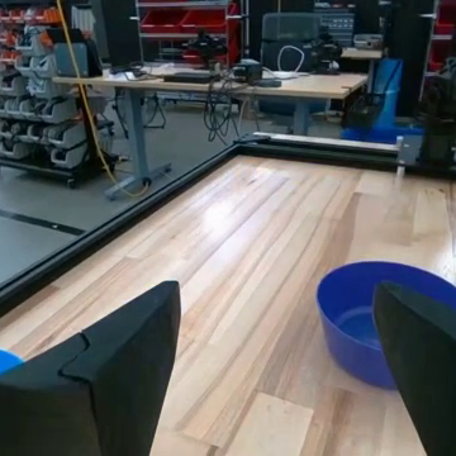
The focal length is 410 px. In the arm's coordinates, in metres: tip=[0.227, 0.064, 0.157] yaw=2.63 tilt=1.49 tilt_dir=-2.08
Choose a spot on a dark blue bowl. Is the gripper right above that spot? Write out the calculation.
Dark blue bowl: pixel (347, 285)
Going straight down, the gripper lands: below the image
Gap right in the image ≈ 0.083 m
Gap up in the image ≈ 0.221 m
Image right, in the arm's axes = (cos(yaw), sin(yaw)) = (cos(2.63), sin(2.63)) = (-0.872, 0.490)
Image up, in the arm's axes = (-sin(yaw), cos(yaw)) = (-0.490, -0.872)
Move = gap right * image right + gap up * image up = 0.083 * (-0.872, 0.490) + 0.221 * (-0.490, -0.872) = (-0.181, -0.152) m
New position = tip + move = (0.227, 0.064) + (-0.181, -0.152) = (0.046, -0.088) m
Distance to move = sqrt((-0.181)^2 + (-0.152)^2) = 0.236 m
Lined up (within 0.02 m)? 0.236 >= 0.02, so no
